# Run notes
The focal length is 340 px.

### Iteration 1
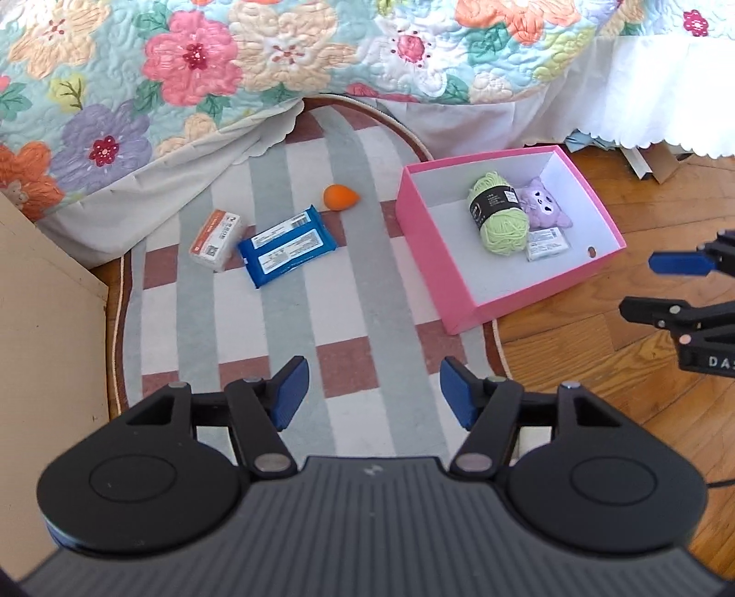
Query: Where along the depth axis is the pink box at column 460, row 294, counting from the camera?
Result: Estimated at 36.3 centimetres.

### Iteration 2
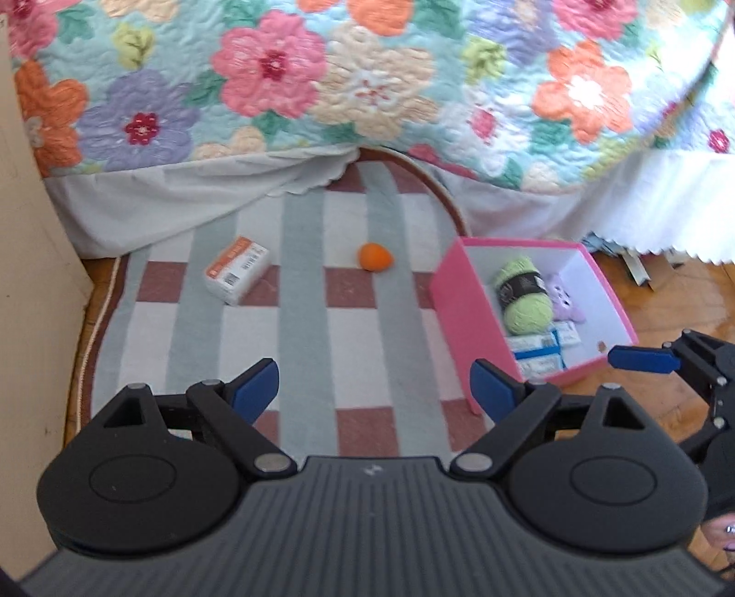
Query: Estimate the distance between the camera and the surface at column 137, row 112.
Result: The depth is 30.1 centimetres.
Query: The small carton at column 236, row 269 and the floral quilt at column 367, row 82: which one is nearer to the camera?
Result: The floral quilt is nearer.
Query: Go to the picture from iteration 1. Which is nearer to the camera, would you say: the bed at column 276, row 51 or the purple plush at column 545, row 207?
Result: The nearer one is the bed.
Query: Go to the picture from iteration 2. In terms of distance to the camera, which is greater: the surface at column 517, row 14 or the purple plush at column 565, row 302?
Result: I'd go with the purple plush at column 565, row 302.

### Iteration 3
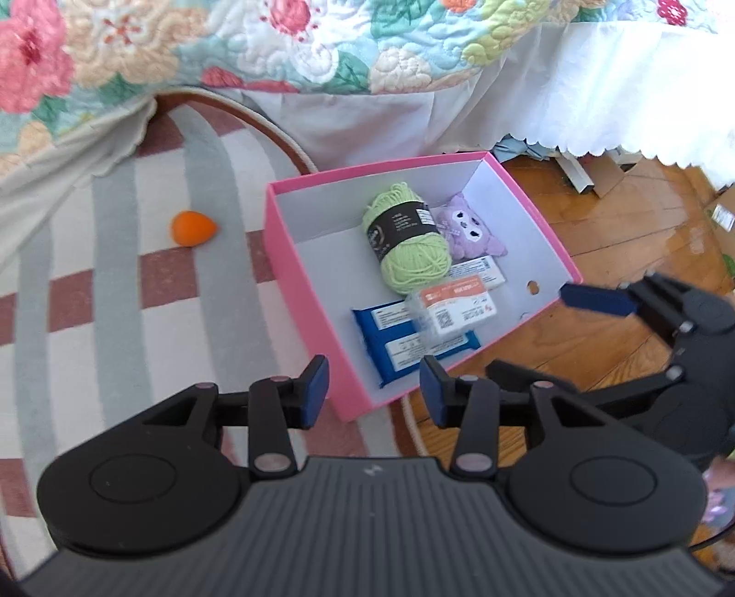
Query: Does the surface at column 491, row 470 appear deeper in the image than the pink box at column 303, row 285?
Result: no
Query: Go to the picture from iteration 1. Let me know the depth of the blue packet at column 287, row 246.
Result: Its depth is about 46.2 centimetres.
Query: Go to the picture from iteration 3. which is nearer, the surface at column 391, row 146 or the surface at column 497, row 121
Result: The surface at column 391, row 146 is in front.
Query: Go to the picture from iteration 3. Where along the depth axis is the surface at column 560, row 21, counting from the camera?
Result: It's 32.4 centimetres away.
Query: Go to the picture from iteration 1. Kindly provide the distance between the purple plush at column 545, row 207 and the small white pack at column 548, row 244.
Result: About 6.3 centimetres apart.
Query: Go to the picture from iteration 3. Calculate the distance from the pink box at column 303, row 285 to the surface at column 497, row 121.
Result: Estimated: 41.0 centimetres.
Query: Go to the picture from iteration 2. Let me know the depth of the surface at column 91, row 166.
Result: About 30.0 centimetres.
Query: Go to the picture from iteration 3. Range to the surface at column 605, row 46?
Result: Close to 28.8 centimetres.
